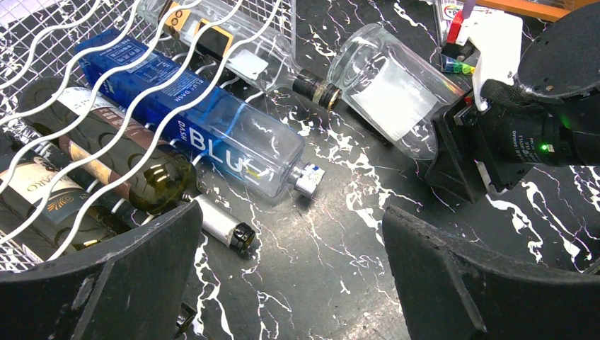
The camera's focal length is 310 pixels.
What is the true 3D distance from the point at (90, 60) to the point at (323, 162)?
29 cm
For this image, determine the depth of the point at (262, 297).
33 cm
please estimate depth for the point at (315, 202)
37 cm
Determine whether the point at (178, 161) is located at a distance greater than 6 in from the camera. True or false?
true
